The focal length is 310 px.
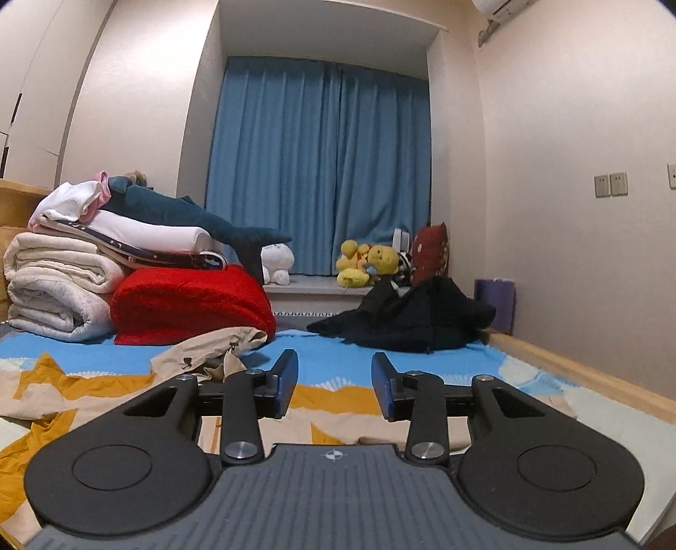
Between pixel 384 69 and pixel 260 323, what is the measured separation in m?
2.362

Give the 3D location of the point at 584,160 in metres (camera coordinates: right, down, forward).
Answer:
(1.089, -0.535, 0.985)

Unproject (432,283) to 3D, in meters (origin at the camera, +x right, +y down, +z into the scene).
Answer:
(0.381, -0.002, 1.206)

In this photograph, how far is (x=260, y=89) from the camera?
6.850ft

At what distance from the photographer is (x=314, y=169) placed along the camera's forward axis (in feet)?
7.334

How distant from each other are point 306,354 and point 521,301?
3.781ft

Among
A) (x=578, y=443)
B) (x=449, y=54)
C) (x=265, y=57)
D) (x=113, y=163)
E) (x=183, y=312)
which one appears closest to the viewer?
(x=578, y=443)

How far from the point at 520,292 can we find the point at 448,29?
1.849 m

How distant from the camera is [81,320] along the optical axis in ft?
2.789

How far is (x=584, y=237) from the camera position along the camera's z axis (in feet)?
3.401

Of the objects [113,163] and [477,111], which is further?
[477,111]

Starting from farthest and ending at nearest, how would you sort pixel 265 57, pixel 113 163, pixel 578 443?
pixel 265 57 → pixel 113 163 → pixel 578 443

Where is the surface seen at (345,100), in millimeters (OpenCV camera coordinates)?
(84, -1456, 2225)

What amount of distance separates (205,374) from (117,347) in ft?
1.410

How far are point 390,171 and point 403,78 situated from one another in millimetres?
901

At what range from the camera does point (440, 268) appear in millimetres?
1690

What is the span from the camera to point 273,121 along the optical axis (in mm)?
2140

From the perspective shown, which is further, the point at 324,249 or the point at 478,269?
the point at 324,249

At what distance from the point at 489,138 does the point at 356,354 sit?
156.8 cm

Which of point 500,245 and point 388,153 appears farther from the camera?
point 388,153

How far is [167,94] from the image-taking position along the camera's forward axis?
1343 millimetres

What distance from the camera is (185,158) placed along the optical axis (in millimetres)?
1494

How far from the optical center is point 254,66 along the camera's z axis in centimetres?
205.4
